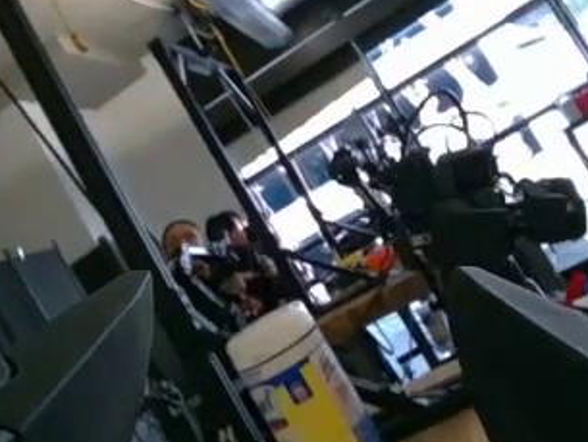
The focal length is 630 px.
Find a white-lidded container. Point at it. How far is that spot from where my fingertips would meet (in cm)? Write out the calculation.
Where the fingertips would meet: at (317, 306), depth ≈ 10.9 cm
White-lidded container: at (299, 385), depth ≈ 68.6 cm
Ahead = object depth - fingertip depth = 68.6 - 10.9 = 57.7 cm
Right of the fingertips ≈ 3.7 cm
Down from the fingertips ≈ 18.4 cm
Straight-line distance = sqrt(ahead^2 + right^2 + down^2) = sqrt(57.7^2 + 3.7^2 + 18.4^2) = 60.7 cm
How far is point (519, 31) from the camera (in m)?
4.440
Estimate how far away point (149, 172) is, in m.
4.520
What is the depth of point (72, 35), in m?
3.917
